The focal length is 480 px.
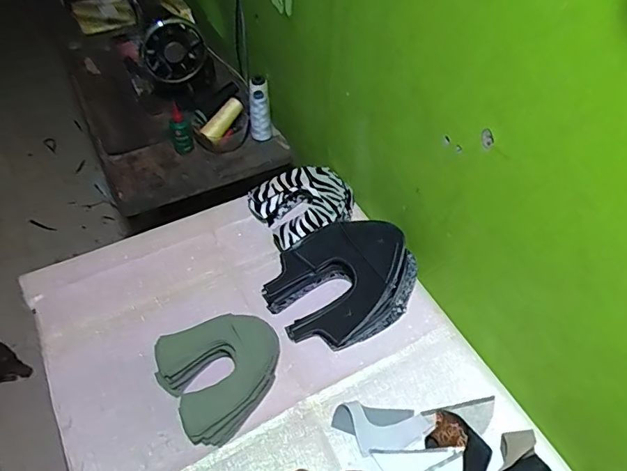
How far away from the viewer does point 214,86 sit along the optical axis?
1237 millimetres

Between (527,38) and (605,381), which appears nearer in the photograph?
(527,38)

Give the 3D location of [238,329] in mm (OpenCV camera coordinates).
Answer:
(-116, 146, 745)

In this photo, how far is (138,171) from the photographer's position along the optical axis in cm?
105.2

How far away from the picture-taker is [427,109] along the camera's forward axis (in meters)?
0.672

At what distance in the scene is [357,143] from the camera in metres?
0.944

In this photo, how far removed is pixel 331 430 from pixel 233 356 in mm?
183

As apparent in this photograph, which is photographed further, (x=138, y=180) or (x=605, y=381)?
(x=138, y=180)

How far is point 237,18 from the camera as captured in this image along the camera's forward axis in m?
1.153

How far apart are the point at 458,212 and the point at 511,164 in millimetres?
137

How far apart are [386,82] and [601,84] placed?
1.125 ft

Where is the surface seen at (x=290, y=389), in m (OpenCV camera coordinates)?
(-0.034, 0.232, 0.729)

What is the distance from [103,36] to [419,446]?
149.8cm

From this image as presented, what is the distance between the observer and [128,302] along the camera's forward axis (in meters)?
0.821

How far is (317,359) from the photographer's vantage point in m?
0.763

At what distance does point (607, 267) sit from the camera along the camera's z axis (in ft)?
1.616

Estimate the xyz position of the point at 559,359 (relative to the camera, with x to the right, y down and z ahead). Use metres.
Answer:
(0.325, 0.165, 0.638)

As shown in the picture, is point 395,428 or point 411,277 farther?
point 411,277

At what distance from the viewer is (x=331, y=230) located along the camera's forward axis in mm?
843

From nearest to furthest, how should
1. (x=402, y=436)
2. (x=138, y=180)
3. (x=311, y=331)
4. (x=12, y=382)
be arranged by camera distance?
(x=402, y=436), (x=311, y=331), (x=138, y=180), (x=12, y=382)

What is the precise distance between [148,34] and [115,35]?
54.6cm

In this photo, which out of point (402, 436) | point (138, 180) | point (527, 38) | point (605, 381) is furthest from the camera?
point (138, 180)

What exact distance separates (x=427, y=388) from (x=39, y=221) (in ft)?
6.218
